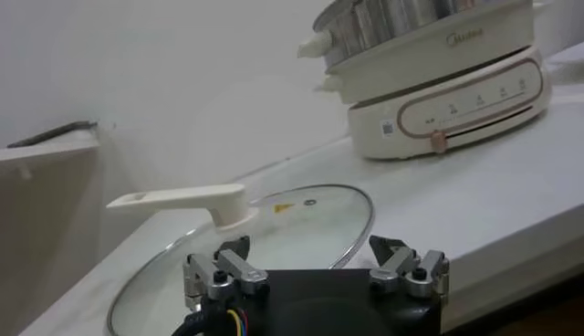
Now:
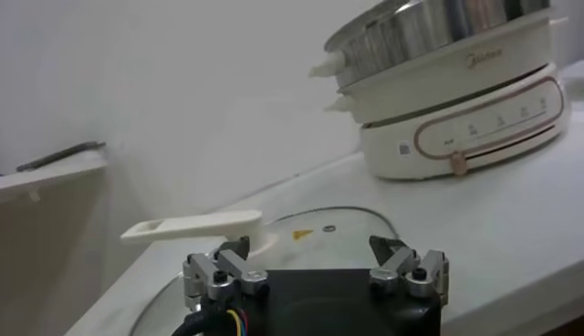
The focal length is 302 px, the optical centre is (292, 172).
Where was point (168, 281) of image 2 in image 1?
[155, 254]
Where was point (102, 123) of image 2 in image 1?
[94, 102]
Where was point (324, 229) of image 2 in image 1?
[305, 203]
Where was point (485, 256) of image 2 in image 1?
[452, 224]
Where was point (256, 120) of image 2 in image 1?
[248, 102]
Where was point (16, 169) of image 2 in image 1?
[7, 146]
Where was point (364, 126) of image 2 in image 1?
[351, 107]
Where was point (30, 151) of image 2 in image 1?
[21, 128]
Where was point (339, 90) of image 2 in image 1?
[327, 71]
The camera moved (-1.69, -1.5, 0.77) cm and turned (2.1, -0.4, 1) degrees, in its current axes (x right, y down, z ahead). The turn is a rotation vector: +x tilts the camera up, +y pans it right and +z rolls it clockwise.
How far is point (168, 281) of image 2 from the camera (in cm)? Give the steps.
In image 1: (155, 254)
Lens distortion: small
Corrected for the turn = (155, 254) rotated by (-2.1, 0.4, -1) degrees = (158, 268)
Disparity in y = 268 − 281 = -13 px
Pixels from centre = 268 − 172 = 96 px
Depth = (focal length × move down − pixels from centre × move ahead) ÷ disparity = (302 × (-1.5) − 96 × 0.77) ÷ (-13) = (-453 − 73.92) ÷ (-13) = -526.92 ÷ (-13) = 40.5 cm
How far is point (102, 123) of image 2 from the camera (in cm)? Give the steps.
In image 1: (94, 102)
Lens distortion: small
Corrected for the turn = (94, 102) rotated by (-2.1, 0.4, -1) degrees = (97, 117)
Disparity in y = 117 − 123 = -6 px, too small to triangulate
Depth ≈ 68.6 cm
